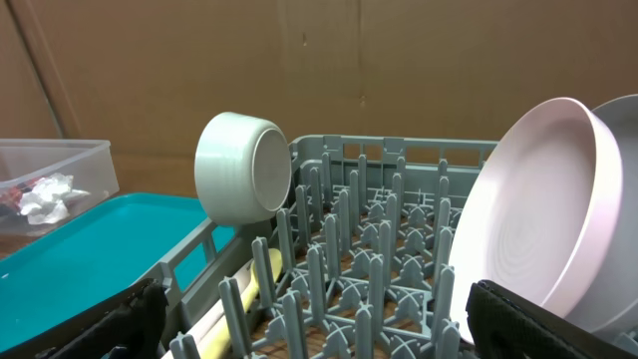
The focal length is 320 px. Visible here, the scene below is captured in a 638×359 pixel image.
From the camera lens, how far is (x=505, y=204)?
0.960ft

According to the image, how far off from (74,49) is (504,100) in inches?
37.70

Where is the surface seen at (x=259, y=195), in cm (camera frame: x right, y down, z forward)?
(-5.2, 1.7, 29.6)

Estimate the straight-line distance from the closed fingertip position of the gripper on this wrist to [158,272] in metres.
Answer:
0.204

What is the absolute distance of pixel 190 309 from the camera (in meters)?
0.277

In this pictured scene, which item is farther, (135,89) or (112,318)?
(135,89)

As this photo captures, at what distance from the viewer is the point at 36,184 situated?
0.464m

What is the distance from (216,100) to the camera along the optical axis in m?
0.697

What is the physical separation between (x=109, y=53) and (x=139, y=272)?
60.6 centimetres

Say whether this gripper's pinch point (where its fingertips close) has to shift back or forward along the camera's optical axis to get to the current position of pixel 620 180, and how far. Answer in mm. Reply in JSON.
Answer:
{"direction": "forward", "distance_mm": 66}

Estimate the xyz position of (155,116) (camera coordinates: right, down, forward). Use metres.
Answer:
(-0.390, -0.149, 0.778)

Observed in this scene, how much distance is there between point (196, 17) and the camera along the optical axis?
63.3 centimetres

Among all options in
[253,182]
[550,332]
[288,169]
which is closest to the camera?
[550,332]

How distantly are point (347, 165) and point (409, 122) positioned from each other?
15.2 cm

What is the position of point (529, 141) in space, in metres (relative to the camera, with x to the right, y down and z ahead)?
(0.182, -0.031, 0.274)

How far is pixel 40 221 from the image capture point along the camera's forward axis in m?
0.482

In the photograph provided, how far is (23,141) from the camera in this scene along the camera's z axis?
645mm

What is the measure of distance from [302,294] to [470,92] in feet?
1.375

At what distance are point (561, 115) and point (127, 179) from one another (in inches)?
28.94

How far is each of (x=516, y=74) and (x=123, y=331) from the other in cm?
58.3

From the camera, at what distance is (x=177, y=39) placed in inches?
26.36

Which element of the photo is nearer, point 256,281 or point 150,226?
point 256,281

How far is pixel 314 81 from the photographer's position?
606 mm

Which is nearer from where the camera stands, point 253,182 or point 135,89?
point 253,182

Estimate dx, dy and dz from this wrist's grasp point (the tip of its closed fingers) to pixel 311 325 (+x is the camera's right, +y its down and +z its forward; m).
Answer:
(-0.004, 0.102, 0.205)

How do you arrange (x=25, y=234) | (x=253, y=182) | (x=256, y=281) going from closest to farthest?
1. (x=253, y=182)
2. (x=256, y=281)
3. (x=25, y=234)

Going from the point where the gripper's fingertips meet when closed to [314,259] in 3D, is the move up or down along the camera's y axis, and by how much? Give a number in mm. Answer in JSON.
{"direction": "down", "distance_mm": 33}
